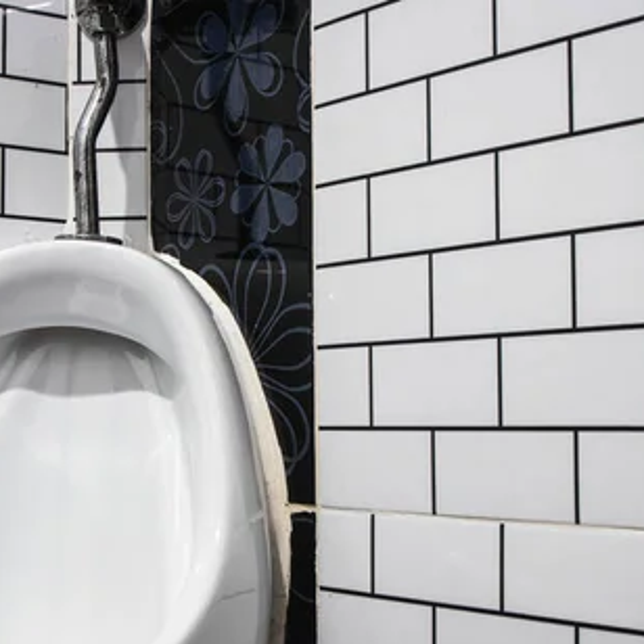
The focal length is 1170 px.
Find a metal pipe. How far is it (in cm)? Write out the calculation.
Pixel: (88, 139)
Endpoints: (80, 237), (105, 34)
Span in the image = √((105 − 80)² + (237 − 34)²) = 205 px
Physical span ≈ 18.6 cm
Distance from the camera = focal length × physical span ÷ span in the image = 1170 × 18.6 ÷ 205 = 106.2 cm
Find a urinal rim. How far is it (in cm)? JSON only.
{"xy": [197, 584], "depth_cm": 81.9}
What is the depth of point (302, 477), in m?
1.004
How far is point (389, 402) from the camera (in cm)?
93.8
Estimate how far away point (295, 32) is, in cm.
102.9
